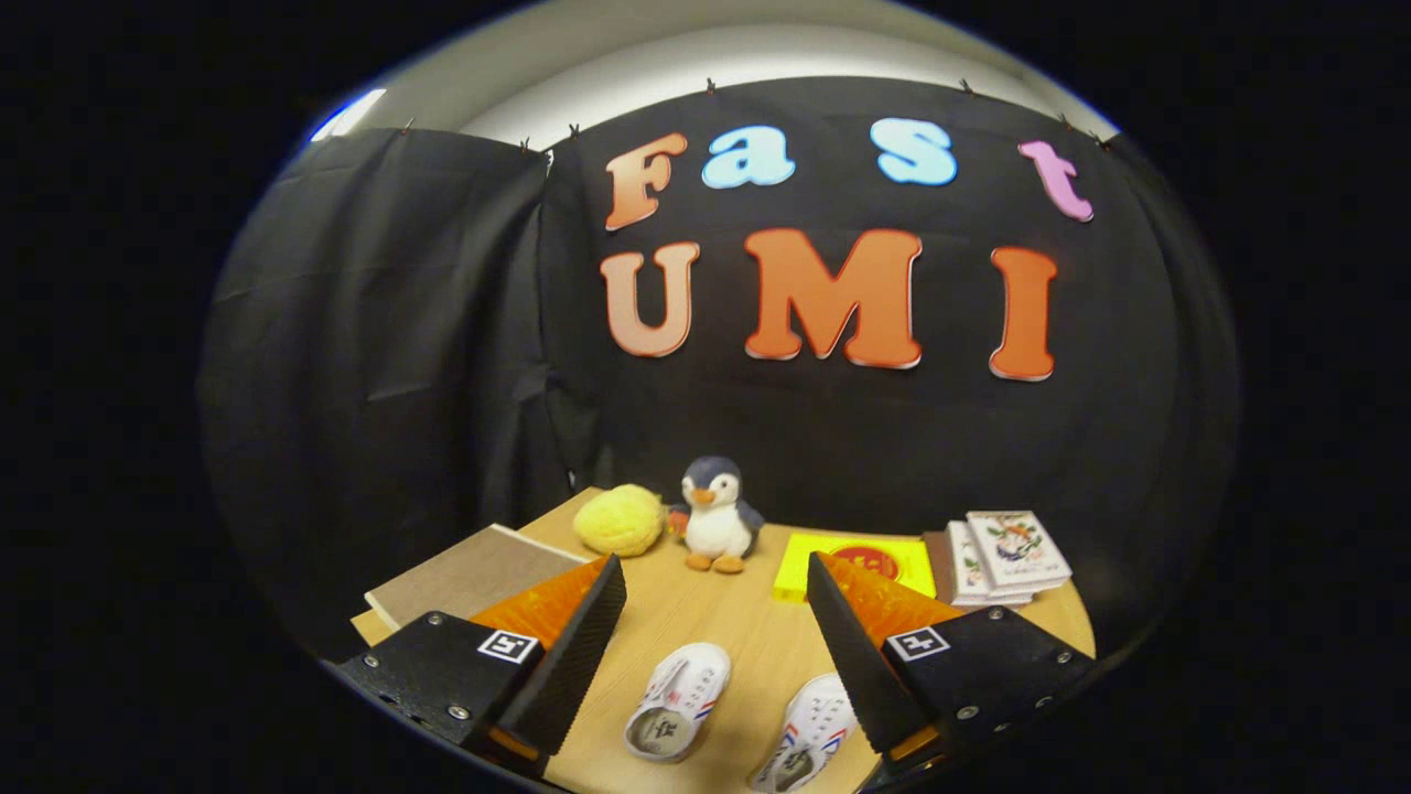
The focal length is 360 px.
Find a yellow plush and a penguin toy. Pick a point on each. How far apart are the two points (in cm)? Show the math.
Yellow plush: at (621, 519), depth ≈ 58.9 cm
Penguin toy: at (717, 516), depth ≈ 58.5 cm
Offset across the image ≈ 16.7 cm
Depth offset = 58.9 − 58.5 = 0.4 cm
Total distance = √(offset across the image² + depth offset²) = √(16.7² + 0.4²) = 16.7 cm
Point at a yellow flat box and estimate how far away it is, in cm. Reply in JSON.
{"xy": [797, 565], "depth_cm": 51.4}
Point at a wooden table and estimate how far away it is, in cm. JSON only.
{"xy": [728, 618], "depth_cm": 44.5}
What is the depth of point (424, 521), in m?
0.732
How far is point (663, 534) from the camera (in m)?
0.673
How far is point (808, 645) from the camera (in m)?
0.377
